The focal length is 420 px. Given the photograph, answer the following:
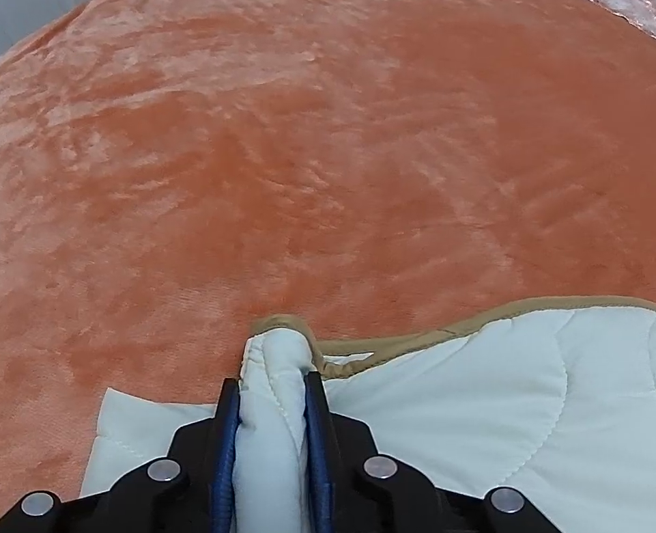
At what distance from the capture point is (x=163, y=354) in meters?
0.132

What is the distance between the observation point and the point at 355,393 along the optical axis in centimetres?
13.1

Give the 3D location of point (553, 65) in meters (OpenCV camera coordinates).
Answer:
(0.239, -0.204, 0.354)

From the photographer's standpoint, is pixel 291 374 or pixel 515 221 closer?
pixel 291 374

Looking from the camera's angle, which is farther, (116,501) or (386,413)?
(386,413)

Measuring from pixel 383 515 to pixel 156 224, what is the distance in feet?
0.473

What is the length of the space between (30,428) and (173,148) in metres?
0.148

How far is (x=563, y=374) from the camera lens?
13.8cm

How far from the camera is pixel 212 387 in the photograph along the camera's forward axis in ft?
0.420

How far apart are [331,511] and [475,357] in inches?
3.57

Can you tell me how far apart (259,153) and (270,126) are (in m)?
0.025

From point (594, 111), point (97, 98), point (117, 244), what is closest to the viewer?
point (117, 244)

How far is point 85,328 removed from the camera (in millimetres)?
132

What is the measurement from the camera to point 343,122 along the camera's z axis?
22.6 cm

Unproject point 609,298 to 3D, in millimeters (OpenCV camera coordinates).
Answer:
(139, 14, 173)

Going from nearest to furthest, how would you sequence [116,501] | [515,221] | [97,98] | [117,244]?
[116,501] < [117,244] < [515,221] < [97,98]

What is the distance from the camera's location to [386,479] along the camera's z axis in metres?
0.072

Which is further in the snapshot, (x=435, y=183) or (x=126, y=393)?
(x=435, y=183)

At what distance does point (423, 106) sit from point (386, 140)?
5.3 cm

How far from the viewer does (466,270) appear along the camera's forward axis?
17.2cm

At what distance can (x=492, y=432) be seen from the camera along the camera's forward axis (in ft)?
0.400

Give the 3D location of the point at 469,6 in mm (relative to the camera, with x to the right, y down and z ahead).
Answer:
(193, -331, 447)

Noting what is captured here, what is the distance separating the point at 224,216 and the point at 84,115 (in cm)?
13.1
